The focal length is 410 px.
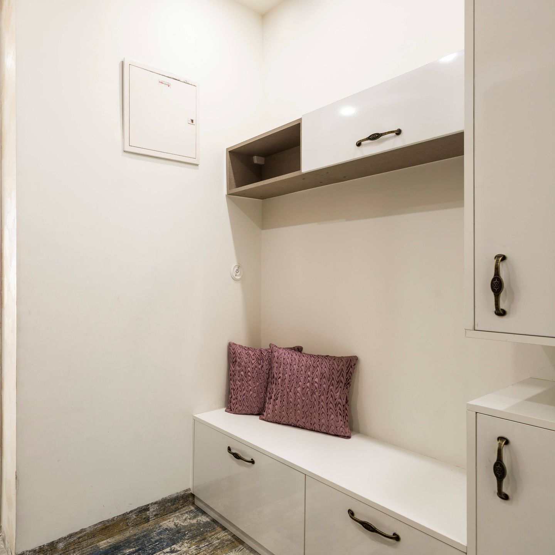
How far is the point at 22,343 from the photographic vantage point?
1.65 meters

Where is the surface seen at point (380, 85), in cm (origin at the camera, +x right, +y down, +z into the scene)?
(38, -71, 153)

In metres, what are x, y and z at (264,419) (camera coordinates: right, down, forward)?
(-0.06, 0.70, 2.04)

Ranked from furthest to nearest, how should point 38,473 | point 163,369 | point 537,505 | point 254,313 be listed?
point 254,313 → point 163,369 → point 38,473 → point 537,505

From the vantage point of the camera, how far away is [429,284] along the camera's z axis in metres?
1.67

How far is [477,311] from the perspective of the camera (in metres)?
1.02

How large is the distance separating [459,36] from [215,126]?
48.7 inches

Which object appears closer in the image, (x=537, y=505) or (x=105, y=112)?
(x=537, y=505)

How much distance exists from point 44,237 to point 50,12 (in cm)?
93

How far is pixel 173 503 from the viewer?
207 cm

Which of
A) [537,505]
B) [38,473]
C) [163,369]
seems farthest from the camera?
[163,369]

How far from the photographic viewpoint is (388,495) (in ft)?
4.43

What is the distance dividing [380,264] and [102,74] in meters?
1.51

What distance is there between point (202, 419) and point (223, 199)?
1172 mm

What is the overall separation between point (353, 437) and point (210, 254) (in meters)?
1.16

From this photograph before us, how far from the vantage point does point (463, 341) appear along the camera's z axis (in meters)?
1.57

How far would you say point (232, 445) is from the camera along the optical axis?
1.89m

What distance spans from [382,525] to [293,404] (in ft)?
2.37

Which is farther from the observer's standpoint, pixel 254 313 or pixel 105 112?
pixel 254 313

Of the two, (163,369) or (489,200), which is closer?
(489,200)

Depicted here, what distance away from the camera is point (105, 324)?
1872 mm

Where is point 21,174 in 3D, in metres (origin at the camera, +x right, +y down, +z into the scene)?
(-1.02, -0.41, 1.65)

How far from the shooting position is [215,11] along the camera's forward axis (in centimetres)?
225
